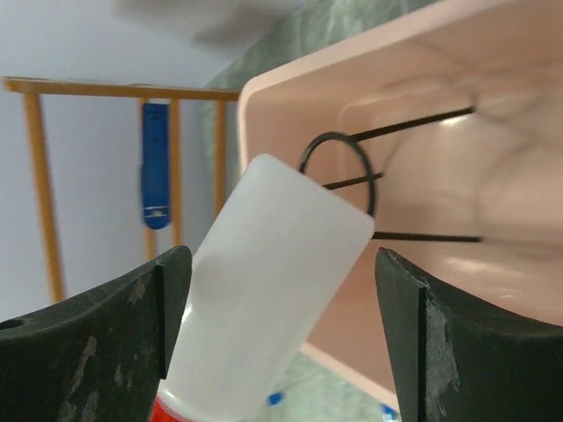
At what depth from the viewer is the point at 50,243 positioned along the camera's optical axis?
405mm

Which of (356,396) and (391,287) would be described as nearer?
(391,287)

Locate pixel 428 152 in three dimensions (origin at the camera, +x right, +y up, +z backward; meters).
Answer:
(0.133, 0.053, -0.338)

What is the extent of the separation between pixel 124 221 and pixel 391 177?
0.521 m

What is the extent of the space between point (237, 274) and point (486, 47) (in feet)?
0.671

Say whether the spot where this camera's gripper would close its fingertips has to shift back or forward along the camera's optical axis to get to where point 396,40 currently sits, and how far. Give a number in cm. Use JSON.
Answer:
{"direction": "forward", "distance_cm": 4.6}

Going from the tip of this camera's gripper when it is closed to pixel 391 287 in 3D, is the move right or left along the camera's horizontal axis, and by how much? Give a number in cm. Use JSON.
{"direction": "right", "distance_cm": 3.4}

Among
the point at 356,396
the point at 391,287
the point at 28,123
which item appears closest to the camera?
the point at 391,287

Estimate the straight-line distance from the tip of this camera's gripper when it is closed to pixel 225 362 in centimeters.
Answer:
4.7

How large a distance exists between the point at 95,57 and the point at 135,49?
0.068 meters

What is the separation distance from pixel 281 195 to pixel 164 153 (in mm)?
346

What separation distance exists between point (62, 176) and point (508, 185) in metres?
0.666

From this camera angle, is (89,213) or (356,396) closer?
(356,396)

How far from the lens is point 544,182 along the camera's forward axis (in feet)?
0.858

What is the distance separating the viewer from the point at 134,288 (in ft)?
0.338

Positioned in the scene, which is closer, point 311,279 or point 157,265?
point 157,265

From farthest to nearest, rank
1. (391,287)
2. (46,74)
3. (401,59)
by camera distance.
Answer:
(46,74), (401,59), (391,287)

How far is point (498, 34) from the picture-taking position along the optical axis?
20.4 centimetres

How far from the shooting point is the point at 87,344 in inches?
3.11

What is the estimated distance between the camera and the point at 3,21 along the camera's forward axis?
1.502ft

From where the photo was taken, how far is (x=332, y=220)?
152 millimetres

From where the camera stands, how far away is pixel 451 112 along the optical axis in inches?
12.34

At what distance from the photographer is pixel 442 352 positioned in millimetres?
79

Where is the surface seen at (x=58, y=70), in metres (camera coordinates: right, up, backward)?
(-0.356, 0.224, -0.620)

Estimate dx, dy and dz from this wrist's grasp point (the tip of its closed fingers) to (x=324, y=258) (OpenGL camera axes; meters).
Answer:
(0.016, -0.001, -0.003)

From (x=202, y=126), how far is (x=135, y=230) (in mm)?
233

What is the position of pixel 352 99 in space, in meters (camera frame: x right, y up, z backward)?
(0.062, 0.097, -0.329)
